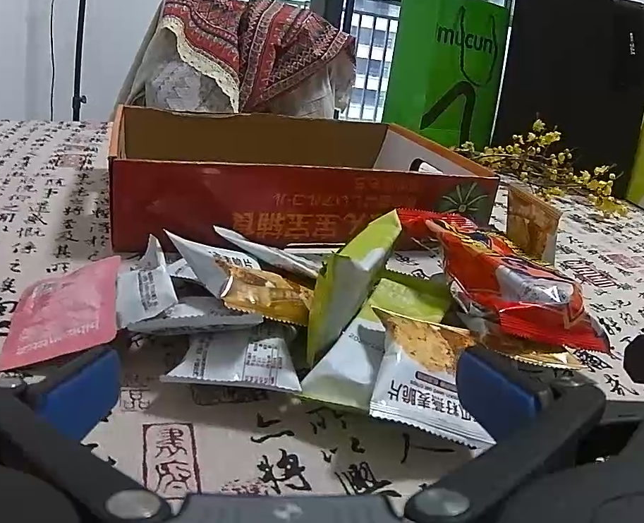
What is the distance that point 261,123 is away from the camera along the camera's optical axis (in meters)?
0.586

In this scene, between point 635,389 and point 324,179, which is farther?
point 324,179

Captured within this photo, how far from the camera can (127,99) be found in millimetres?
1308

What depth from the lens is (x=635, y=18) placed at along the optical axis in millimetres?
681

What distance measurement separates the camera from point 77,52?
5.234 feet

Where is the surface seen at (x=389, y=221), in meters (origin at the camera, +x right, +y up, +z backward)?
(0.046, 0.027, -0.356)

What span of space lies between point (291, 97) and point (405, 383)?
1.259 meters

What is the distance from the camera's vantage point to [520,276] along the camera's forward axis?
29.9cm

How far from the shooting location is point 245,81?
1.247 m

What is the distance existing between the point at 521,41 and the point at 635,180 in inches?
11.94

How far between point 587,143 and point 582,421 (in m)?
0.832

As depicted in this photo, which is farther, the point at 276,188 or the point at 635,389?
the point at 276,188

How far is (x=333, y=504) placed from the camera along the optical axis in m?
0.062

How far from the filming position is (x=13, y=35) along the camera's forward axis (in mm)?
1442

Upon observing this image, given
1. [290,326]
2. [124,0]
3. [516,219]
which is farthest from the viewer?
[124,0]

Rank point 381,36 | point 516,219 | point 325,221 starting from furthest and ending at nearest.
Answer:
point 381,36 > point 325,221 > point 516,219

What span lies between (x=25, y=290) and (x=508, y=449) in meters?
0.307

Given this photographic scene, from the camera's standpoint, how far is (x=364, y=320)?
0.276 m

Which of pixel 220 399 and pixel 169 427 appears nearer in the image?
pixel 169 427

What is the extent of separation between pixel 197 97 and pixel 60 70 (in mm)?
826

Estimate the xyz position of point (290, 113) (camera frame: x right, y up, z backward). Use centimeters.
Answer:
(-8.4, 40.6, -141.8)

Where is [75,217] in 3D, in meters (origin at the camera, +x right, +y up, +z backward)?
(-0.208, 0.035, -0.413)

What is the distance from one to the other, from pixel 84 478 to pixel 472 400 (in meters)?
0.092
